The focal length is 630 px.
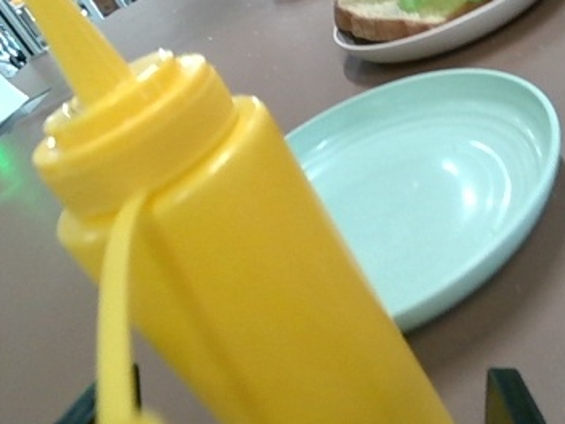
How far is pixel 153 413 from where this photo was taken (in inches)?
11.48

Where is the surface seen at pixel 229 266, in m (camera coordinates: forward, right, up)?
(0.114, -0.009, -0.010)

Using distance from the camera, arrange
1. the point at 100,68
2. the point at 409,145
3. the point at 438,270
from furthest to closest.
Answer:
the point at 409,145 → the point at 438,270 → the point at 100,68

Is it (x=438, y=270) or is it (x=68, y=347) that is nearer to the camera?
(x=438, y=270)

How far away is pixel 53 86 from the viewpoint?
1.140 meters

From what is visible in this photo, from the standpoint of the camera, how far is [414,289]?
0.248 meters

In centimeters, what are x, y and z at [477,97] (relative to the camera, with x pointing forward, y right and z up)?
(32.7, 10.6, 6.2)

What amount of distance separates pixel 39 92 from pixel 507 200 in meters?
1.070

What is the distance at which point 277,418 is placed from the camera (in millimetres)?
131

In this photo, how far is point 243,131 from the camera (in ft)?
0.371

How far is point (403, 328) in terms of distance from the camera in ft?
0.729

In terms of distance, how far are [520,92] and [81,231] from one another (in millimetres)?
247

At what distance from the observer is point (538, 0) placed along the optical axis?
42.8 centimetres

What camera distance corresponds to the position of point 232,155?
0.110 metres

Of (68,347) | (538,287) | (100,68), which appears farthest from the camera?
(68,347)

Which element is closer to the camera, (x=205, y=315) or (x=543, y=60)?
(x=205, y=315)

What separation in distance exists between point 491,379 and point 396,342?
2.3 centimetres

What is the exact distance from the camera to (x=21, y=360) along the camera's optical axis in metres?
0.395

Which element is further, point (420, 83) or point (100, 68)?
point (420, 83)

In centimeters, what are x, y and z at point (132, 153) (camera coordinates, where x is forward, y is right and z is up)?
(10.5, -2.4, 1.0)

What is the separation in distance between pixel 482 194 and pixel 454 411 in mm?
105

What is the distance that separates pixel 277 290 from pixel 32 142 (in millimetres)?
807

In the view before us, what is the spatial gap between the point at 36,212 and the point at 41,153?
20.64 inches
